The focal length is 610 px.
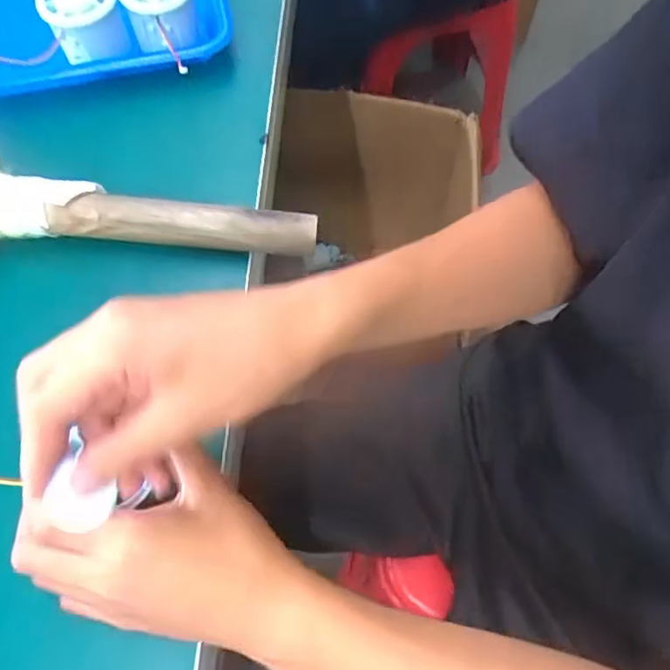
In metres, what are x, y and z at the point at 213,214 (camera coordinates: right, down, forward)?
(-0.081, -0.081, 0.408)

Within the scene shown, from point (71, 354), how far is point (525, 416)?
0.341m

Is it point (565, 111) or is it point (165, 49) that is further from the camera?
point (165, 49)

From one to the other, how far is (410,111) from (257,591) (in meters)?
0.826

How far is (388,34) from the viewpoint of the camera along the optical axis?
1136 mm

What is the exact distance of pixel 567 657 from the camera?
0.333 m

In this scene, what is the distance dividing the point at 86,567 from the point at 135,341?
0.123m

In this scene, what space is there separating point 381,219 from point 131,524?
3.204 feet

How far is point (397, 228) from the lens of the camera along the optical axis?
4.019ft

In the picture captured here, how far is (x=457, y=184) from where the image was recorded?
1.137 meters

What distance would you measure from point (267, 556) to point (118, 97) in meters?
0.432

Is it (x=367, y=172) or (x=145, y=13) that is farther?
(x=367, y=172)

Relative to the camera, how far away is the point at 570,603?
1.428 feet

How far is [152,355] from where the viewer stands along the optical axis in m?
0.257

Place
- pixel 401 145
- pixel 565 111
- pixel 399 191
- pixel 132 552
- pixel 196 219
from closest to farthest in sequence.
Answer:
pixel 132 552 → pixel 565 111 → pixel 196 219 → pixel 401 145 → pixel 399 191

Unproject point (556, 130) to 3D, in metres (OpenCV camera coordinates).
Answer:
(0.124, -0.115, 0.335)

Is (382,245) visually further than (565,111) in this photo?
Yes

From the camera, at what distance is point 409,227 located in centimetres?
122.2

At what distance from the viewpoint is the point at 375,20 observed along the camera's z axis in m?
1.079

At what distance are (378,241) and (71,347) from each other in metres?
1.027

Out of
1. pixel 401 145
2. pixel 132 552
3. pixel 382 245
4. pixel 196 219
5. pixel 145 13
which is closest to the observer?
pixel 132 552

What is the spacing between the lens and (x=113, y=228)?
0.409 meters

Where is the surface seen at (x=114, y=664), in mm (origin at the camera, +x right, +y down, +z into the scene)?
(-125, 187, 356)
